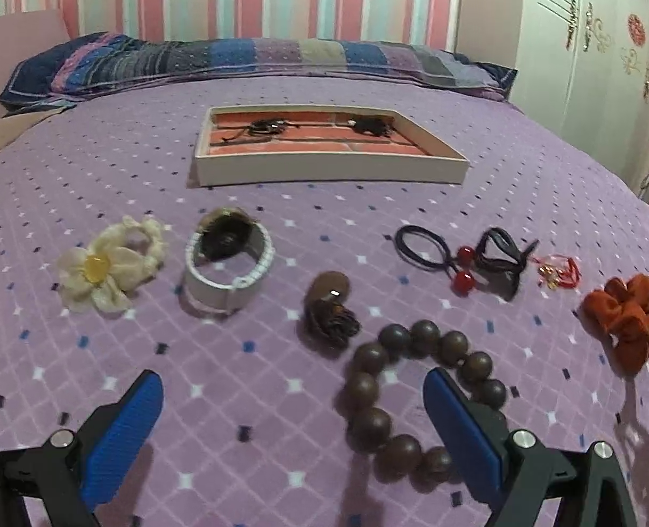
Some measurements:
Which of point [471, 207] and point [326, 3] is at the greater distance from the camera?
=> point [326, 3]
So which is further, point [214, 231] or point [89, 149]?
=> point [89, 149]
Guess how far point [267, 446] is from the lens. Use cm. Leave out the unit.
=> 13.7
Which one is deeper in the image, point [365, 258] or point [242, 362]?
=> point [365, 258]
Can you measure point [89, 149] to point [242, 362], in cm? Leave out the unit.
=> 50.8
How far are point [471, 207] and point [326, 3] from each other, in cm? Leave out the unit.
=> 166.8
